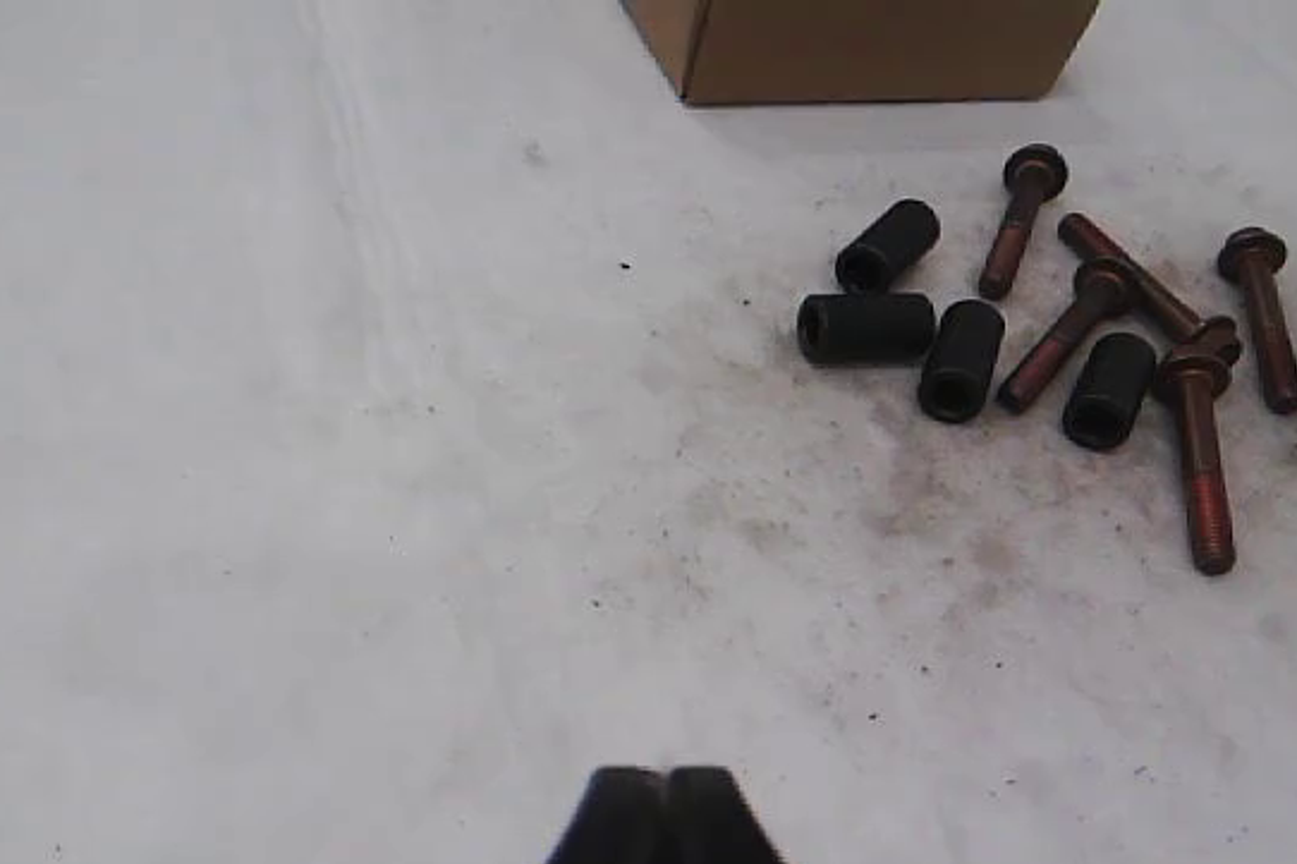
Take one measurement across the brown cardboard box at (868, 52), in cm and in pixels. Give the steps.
Actual span ≈ 15.4 cm
Opposite edges: (654, 52), (1070, 52)
Span in pixels = 1070 − 654 = 416 px
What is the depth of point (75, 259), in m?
0.287
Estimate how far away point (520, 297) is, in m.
0.311
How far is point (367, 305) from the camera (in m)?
0.297
